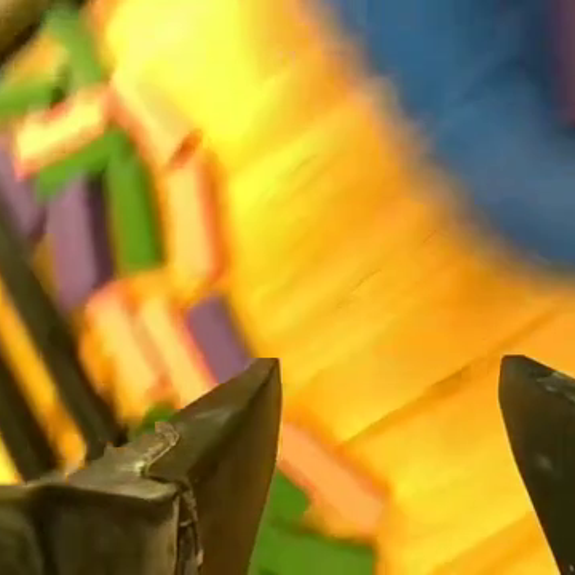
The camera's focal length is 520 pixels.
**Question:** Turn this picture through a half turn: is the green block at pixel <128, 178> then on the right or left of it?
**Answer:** right

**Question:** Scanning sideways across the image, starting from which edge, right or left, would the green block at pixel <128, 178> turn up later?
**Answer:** right

